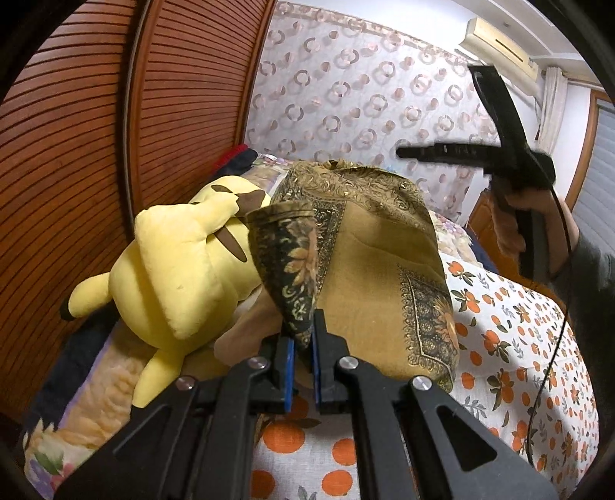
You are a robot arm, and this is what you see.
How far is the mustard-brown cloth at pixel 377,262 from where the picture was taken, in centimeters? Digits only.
17.9
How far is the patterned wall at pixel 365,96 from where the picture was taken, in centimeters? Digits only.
157.8
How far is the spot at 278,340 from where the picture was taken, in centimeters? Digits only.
9.4
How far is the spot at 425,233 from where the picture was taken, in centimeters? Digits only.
23.6
